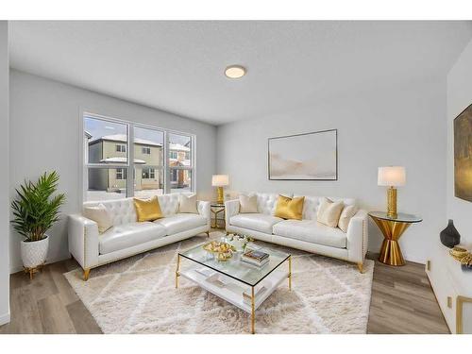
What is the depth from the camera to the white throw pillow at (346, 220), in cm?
266.2
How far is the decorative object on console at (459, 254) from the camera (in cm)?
160.7
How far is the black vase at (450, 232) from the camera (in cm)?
184.1
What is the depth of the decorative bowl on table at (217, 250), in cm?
205.3
